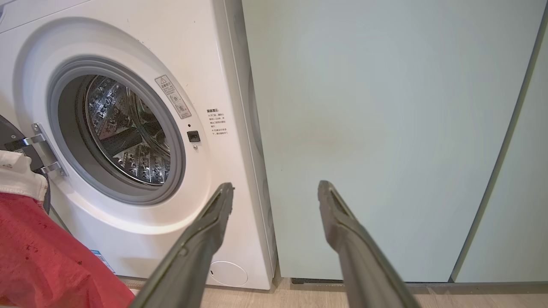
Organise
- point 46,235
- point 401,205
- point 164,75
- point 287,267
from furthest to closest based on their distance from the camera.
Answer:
point 287,267 > point 401,205 > point 164,75 > point 46,235

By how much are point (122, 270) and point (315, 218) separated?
0.65m

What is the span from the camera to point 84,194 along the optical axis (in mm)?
534

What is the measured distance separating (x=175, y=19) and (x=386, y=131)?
379 millimetres

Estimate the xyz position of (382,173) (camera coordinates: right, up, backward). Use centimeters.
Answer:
(20.0, -3.3, -38.2)

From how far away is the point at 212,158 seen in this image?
1.323 ft

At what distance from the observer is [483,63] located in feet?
0.95

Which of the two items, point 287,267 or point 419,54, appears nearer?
point 419,54

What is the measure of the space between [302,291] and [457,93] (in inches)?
23.33

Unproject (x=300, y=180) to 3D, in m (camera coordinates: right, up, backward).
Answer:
(0.052, -0.048, -0.406)

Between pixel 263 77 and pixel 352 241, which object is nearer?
pixel 352 241

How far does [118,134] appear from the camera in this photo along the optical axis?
2.074ft

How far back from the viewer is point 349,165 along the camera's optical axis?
0.38m

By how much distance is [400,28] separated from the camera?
0.28m

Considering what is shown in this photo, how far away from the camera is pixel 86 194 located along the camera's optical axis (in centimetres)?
53.3

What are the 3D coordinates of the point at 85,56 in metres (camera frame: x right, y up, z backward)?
(-0.350, 0.186, -0.367)

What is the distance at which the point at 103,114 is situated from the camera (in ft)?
1.87

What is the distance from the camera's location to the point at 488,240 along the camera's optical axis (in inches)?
16.51

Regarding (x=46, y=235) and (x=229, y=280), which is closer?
(x=46, y=235)

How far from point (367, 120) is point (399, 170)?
4.52 inches

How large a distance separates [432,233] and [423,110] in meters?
0.27

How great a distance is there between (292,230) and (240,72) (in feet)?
1.12

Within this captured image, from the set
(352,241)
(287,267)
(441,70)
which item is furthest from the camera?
(287,267)
